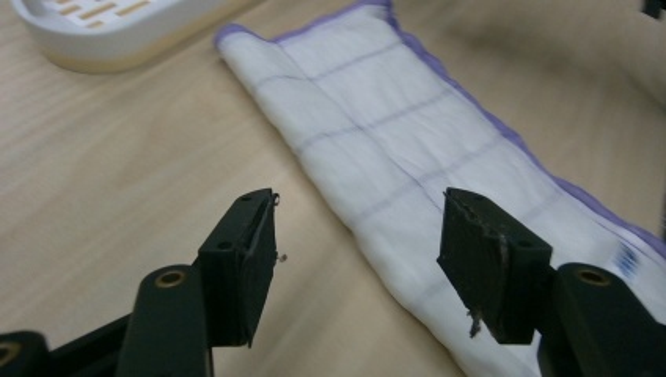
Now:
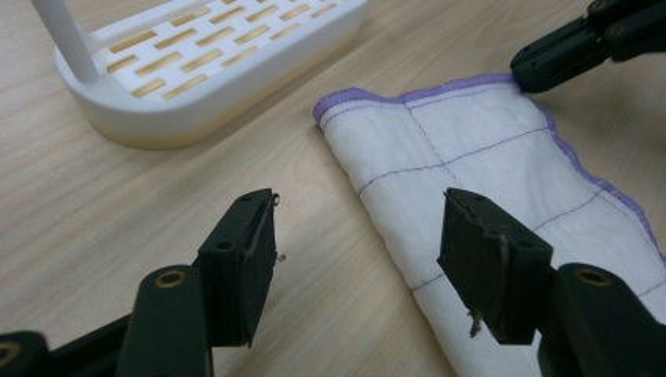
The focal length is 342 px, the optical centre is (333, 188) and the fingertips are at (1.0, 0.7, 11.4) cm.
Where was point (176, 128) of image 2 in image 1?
[110, 51]
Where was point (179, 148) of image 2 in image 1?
[117, 73]
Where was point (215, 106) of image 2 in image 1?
[140, 36]
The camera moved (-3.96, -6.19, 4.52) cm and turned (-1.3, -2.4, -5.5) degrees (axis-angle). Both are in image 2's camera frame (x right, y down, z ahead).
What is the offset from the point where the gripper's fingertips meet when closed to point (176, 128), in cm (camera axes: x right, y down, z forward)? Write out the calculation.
Match in image 1: (110, 51)
Lens distortion: small
Without the rotation = (110, 51) rotated by (1.3, 2.4, 5.5) degrees = (142, 26)
Disparity in y = 26 - 128 = -102 px
Pixels from centre = 26 - 188 = -162 px
Depth = (focal length * move down - pixels from centre * move ahead) / disparity = (342 * (-6.19) - (-162) * 4.52) / (-102) = (-2116.98 - (-732.24)) / (-102) = -1384.74 / (-102) = 13.6 cm
Right of the camera = (x - centre x) * depth / focal length = (176 - 333) * 13.6 / 342 = -6.2 cm
Down from the camera = (y - centre y) * depth / focal length = (128 - 188) * 13.6 / 342 = -2.4 cm
From the fingertips = (right, down, depth) - fingertips = (-6.2, -2.4, 13.6) - (1.0, 0.7, 11.4) = (-7.2, -3.1, 2.2) cm
If I closed now, would that point be between the fingertips? no
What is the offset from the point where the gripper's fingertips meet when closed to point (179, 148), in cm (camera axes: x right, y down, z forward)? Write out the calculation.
Match in image 1: (117, 73)
Lens distortion: small
Without the rotation = (117, 73) rotated by (1.3, 2.4, 5.5) degrees = (147, 48)
Disparity in y = 48 - 148 = -100 px
Pixels from centre = 48 - 188 = -140 px
Depth = (focal length * move down - pixels from centre * move ahead) / disparity = (342 * (-6.19) - (-140) * 4.52) / (-100) = (-2116.98 - (-632.8)) / (-100) = -1484.18 / (-100) = 14.8 cm
Right of the camera = (x - centre x) * depth / focal length = (179 - 333) * 14.8 / 342 = -6.7 cm
Down from the camera = (y - centre y) * depth / focal length = (148 - 188) * 14.8 / 342 = -1.7 cm
From the fingertips = (right, down, depth) - fingertips = (-6.7, -1.7, 14.8) - (1.0, 0.7, 11.4) = (-7.7, -2.4, 3.4) cm
If I closed now, would that point be between the fingertips? no
